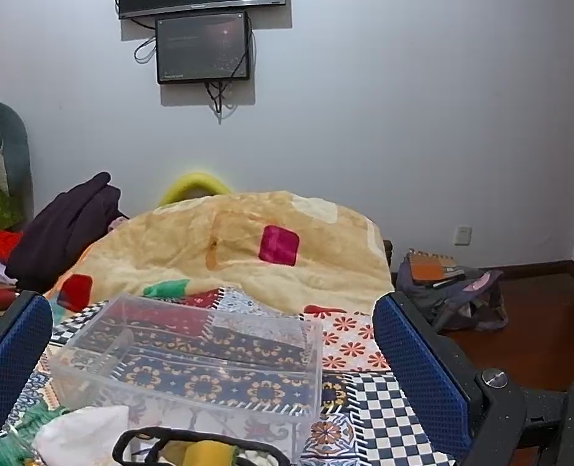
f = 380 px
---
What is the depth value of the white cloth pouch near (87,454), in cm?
About 23.8 cm.
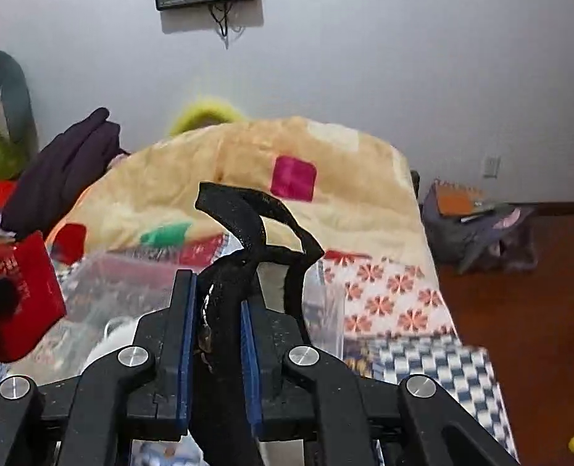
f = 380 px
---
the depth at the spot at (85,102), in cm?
About 147.8 cm.
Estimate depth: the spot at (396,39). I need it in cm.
About 131.8 cm.
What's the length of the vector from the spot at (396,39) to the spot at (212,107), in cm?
About 80.7 cm.
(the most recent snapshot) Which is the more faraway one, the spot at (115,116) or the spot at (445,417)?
The spot at (115,116).
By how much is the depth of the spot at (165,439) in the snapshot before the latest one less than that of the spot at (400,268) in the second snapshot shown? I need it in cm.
32.3 cm.
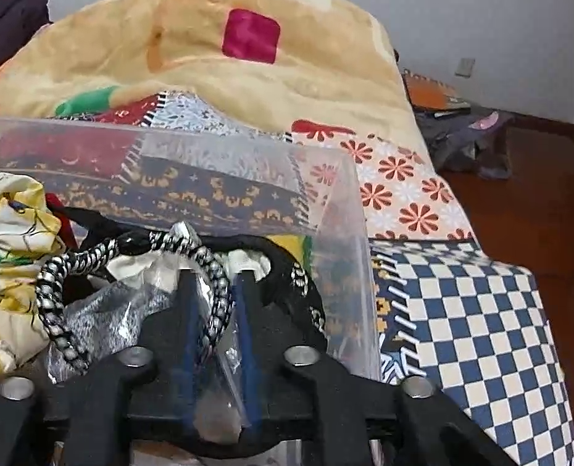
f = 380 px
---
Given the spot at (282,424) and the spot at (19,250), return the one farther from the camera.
The spot at (19,250).
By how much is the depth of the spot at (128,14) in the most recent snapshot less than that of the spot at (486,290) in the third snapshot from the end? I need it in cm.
86.6 cm.
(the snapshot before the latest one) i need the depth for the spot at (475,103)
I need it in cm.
About 143.2 cm.
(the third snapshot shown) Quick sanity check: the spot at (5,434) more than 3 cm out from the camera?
Yes.
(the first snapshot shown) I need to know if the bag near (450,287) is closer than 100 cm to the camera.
No.
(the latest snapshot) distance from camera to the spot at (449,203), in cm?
About 37.0 cm.
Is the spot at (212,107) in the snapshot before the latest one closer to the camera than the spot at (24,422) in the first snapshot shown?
No.
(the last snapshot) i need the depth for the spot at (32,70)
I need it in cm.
About 49.4 cm.
